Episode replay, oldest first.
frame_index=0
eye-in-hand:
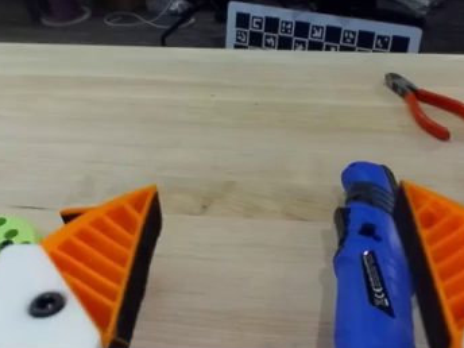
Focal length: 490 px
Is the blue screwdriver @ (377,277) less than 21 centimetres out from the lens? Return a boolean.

false

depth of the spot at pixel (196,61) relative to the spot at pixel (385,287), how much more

Roughly 34.5 centimetres.

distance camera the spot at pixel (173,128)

It's 51.5 centimetres away.

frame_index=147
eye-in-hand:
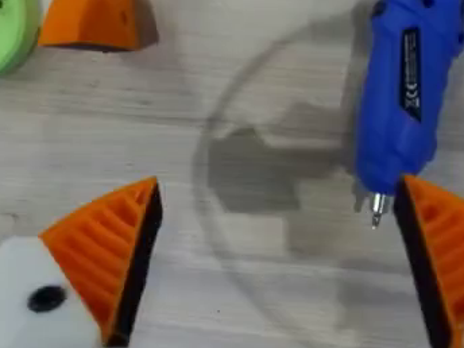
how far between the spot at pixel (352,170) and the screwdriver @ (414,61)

They're about 8.6 centimetres apart.

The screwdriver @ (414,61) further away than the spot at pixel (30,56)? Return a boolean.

false

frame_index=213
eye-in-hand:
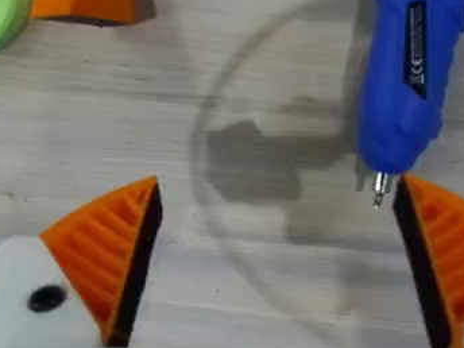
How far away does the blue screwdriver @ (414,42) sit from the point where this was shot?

It's 25.2 centimetres away.

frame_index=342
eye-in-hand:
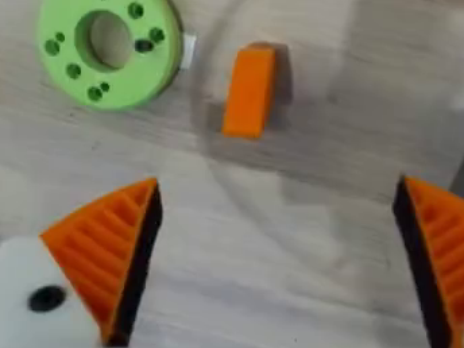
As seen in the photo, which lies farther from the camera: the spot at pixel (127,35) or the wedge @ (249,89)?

The spot at pixel (127,35) is further away.

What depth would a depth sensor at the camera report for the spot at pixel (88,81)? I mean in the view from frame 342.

Approximately 32.6 centimetres.

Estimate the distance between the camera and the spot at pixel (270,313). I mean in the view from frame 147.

Depth: 35.1 centimetres.

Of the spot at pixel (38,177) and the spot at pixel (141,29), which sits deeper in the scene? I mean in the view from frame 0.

The spot at pixel (141,29) lies farther out.

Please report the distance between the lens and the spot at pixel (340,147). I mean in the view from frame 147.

31.9 centimetres or so.

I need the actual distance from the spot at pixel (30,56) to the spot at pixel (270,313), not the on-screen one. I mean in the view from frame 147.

My estimate is 24.1 centimetres.

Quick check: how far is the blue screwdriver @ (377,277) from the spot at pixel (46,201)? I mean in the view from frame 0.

Around 28.8 centimetres, point to point.

